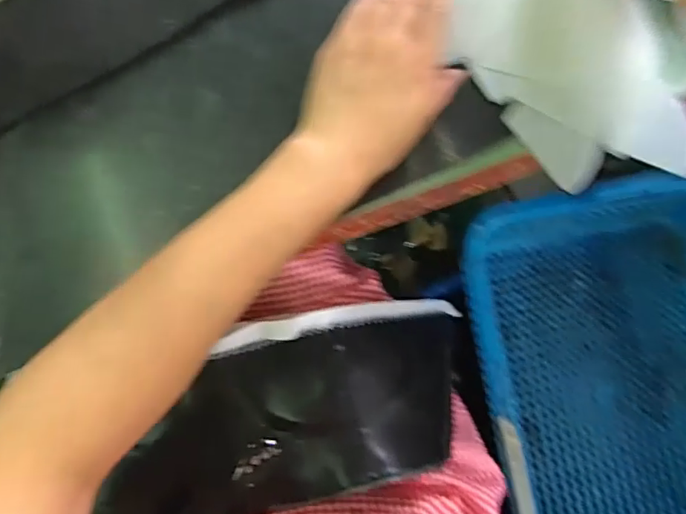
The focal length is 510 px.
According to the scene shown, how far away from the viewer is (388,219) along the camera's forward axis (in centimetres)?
41.4

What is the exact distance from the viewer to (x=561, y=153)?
36.0cm

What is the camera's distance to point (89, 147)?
0.336m

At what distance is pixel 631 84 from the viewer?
382 millimetres

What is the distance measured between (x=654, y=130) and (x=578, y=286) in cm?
32.5

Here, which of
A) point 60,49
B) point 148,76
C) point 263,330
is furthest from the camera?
point 263,330

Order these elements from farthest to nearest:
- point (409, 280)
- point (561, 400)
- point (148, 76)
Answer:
point (409, 280)
point (561, 400)
point (148, 76)

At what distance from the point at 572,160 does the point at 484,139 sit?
0.059m

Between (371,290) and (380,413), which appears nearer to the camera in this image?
(380,413)

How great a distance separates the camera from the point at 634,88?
1.253 ft

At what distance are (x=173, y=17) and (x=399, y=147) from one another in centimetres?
17.6

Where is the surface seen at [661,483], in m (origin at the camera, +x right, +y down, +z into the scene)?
(0.369, 0.259, 0.684)

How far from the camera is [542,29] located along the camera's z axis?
362 millimetres

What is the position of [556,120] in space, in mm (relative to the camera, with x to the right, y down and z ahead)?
(143, -95, 353)

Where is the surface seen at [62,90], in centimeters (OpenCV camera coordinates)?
(-18.9, -11.2, 31.8)

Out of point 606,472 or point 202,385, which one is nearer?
point 202,385

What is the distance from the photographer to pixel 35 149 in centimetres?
32.6

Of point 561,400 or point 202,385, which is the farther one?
point 561,400

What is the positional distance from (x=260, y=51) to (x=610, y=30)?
0.255 metres

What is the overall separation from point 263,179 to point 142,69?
14.1 centimetres

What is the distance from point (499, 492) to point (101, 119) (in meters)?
0.449

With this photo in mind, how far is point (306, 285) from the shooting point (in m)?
0.459

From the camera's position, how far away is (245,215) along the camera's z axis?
0.272 metres
